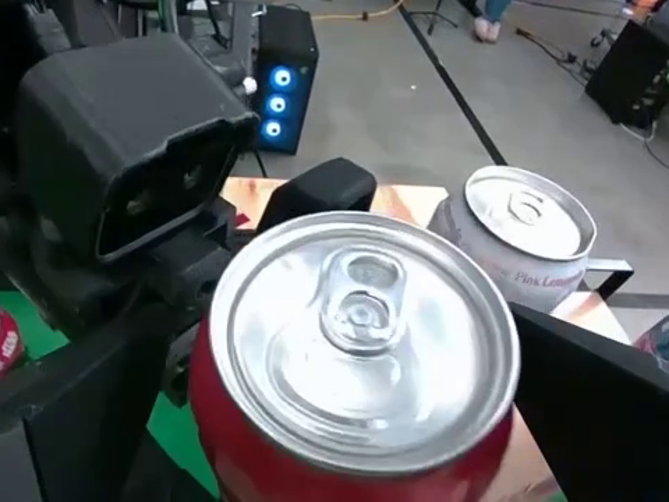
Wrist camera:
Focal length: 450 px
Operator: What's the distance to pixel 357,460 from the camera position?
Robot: about 70 mm
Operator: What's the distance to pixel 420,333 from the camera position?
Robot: about 86 mm
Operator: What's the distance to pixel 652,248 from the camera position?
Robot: about 2115 mm
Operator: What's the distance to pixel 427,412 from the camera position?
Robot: about 78 mm
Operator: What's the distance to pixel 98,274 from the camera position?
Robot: about 128 mm
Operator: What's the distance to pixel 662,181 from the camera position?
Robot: about 2540 mm
